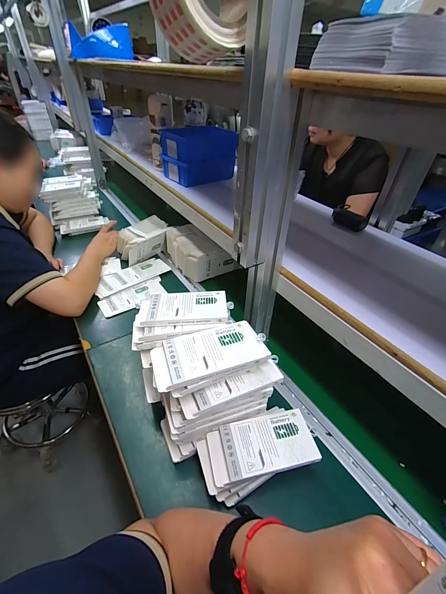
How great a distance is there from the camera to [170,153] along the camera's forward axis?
0.750m

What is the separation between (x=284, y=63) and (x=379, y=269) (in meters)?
0.373

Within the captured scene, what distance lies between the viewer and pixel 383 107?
0.285 metres

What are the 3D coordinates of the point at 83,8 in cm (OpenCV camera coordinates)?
(-86.3, -178.8, 172.6)

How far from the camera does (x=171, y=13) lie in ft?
0.951

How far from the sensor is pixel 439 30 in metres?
0.242

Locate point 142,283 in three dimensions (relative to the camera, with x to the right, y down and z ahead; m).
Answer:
(-0.229, -0.039, 0.791)

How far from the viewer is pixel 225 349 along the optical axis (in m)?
0.402

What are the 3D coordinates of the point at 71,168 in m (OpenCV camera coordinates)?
(-0.749, -0.634, 1.377)

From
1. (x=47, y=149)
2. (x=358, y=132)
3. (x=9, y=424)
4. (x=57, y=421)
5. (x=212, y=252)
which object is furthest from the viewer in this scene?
(x=47, y=149)

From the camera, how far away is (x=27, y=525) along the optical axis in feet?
3.015

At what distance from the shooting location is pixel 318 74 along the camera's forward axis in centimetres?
27.8

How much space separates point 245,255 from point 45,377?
33.17 inches

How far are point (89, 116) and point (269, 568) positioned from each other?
146.9cm

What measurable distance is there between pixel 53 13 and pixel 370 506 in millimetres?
1604

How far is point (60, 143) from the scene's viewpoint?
5.663 feet

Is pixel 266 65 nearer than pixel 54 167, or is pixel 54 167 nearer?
pixel 266 65

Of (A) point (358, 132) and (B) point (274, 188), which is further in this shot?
(B) point (274, 188)

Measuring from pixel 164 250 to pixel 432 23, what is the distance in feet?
2.601

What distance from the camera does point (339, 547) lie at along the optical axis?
0.169m

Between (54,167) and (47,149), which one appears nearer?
(54,167)

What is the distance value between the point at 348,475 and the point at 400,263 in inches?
14.93

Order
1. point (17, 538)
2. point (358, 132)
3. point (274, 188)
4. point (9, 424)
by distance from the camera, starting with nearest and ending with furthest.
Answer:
point (358, 132) < point (274, 188) < point (17, 538) < point (9, 424)
